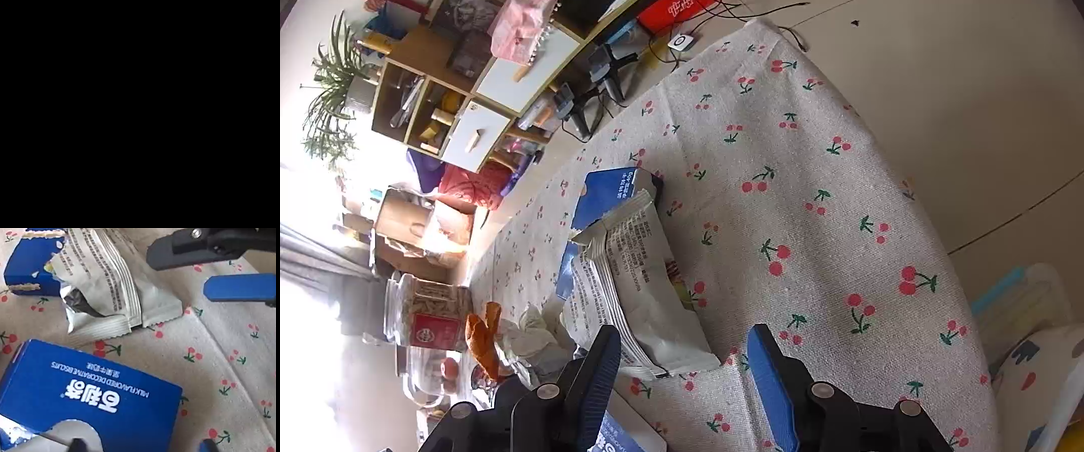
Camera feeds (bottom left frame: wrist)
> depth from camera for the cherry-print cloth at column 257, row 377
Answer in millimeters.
about 163 mm
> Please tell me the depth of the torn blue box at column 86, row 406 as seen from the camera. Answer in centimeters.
about 12.0 cm
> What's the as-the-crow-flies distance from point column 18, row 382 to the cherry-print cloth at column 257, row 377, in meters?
about 0.150 m
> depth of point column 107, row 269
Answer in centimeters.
about 14.9 cm
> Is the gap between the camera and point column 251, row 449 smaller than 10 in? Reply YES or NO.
YES
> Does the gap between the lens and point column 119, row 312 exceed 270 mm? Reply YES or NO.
NO
